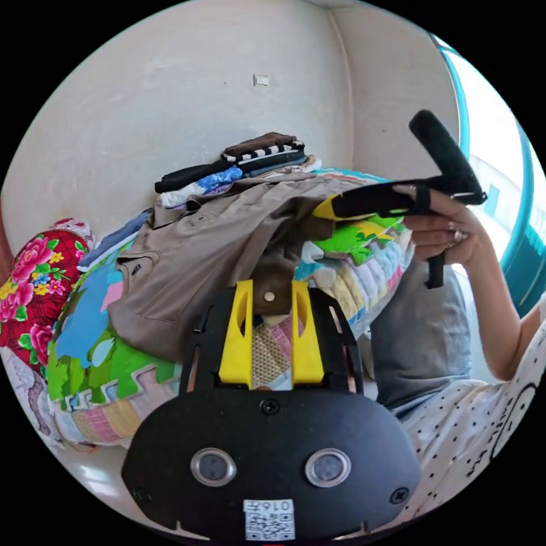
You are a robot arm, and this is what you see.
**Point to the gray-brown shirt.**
x=198, y=257

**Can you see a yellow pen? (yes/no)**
No

